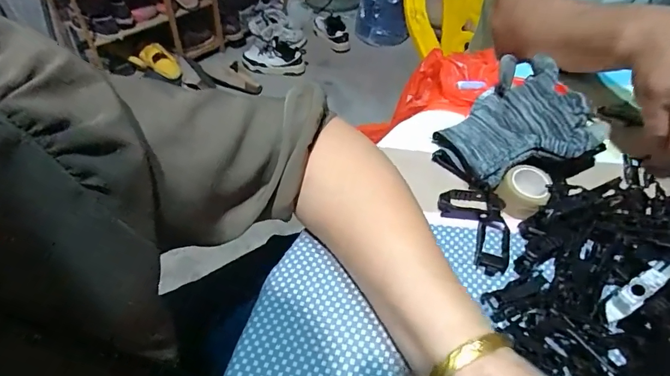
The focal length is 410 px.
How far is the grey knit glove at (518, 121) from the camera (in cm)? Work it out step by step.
Edges: (433, 133), (605, 133)
Physical size ≈ 15.2 cm
Apparent size = 605 - 433 = 172 px
Depth = focal length × physical size / apparent size = 410 × 15.2 / 172 = 36.2 cm
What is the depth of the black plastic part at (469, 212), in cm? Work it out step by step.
Edges: (437, 202), (504, 206)
Physical size ≈ 5.4 cm
Apparent size = √((504 - 437)² + (206 - 202)²) = 67 px
Depth = focal length × physical size / apparent size = 410 × 5.4 / 67 = 33.0 cm
